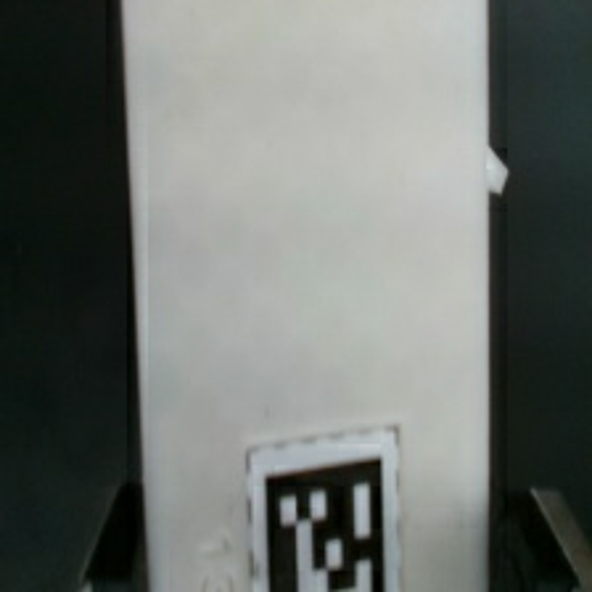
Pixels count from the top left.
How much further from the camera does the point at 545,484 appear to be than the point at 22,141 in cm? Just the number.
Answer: 6.5
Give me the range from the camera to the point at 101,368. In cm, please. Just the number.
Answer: 23.2
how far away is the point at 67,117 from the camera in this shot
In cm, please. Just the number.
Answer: 21.4
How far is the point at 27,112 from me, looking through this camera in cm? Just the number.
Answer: 21.1
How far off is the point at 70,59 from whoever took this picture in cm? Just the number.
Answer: 21.1
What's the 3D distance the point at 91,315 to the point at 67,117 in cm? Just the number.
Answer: 5.9
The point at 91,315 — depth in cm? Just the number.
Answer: 22.8
